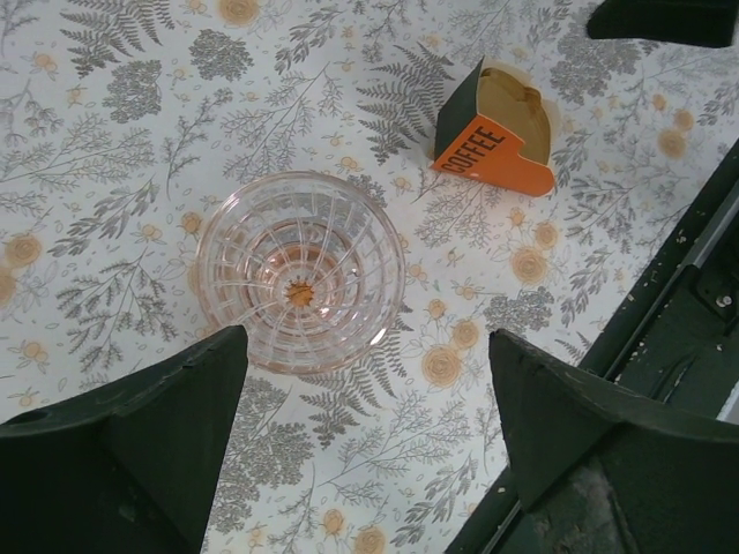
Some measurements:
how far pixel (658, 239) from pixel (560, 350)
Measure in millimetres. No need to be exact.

The distance is about 190 mm.

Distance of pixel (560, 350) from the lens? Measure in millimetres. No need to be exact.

Roughly 475 mm.

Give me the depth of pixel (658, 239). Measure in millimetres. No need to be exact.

Looks like 523 mm.

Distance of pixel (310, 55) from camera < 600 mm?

Yes

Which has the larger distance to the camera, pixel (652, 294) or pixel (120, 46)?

It would be pixel (652, 294).

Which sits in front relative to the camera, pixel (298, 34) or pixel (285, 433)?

pixel (285, 433)

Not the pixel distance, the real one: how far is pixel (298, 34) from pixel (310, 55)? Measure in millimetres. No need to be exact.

About 28 mm apart.

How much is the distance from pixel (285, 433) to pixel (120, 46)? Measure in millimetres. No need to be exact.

Around 408 mm, point to point.

